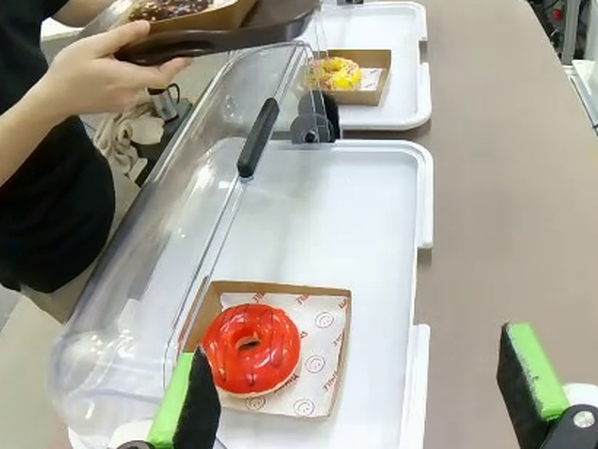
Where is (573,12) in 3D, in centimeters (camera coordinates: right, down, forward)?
(140.8, -106.9, 229.9)

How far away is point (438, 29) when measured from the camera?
0.933 metres

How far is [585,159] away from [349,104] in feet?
1.130

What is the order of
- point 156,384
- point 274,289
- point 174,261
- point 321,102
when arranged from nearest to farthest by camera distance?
point 156,384 → point 174,261 → point 274,289 → point 321,102

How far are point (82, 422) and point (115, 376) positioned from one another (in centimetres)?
9.8

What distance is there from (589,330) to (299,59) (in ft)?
1.354

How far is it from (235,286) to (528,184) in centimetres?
37.3

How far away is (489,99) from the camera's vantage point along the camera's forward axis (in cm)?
74.5

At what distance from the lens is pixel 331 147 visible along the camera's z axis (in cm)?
66.8

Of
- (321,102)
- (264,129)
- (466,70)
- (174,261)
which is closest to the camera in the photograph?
(174,261)

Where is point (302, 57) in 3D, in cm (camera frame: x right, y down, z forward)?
(0.4, -18.6, 57.1)

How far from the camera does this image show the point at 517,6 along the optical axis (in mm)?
989

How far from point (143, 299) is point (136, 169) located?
5.135 ft

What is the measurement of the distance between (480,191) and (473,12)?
1.833ft

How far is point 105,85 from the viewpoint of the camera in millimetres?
420

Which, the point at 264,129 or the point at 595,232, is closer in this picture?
the point at 264,129

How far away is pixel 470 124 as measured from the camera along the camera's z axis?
706 millimetres

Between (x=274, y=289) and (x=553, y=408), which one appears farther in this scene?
(x=274, y=289)

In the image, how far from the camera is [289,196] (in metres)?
0.632

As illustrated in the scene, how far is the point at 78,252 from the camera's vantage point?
0.724m

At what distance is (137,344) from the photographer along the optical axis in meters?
0.315

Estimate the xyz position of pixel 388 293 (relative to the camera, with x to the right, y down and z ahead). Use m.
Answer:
(0.088, 0.069, 0.514)

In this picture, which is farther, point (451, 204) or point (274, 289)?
point (451, 204)
